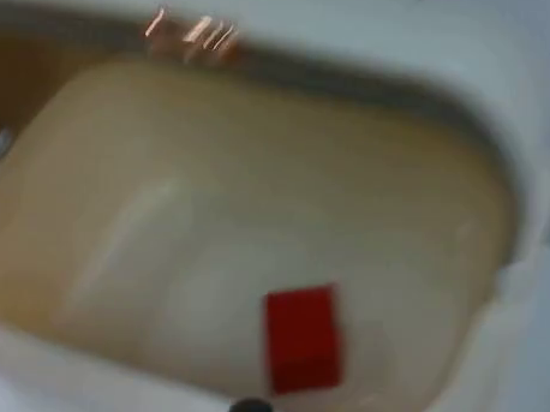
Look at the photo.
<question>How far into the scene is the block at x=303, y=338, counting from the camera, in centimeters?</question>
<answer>~49.0 cm</answer>
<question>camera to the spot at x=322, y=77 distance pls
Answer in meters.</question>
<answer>~0.375 m</answer>
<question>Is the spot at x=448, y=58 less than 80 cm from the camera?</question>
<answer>Yep</answer>
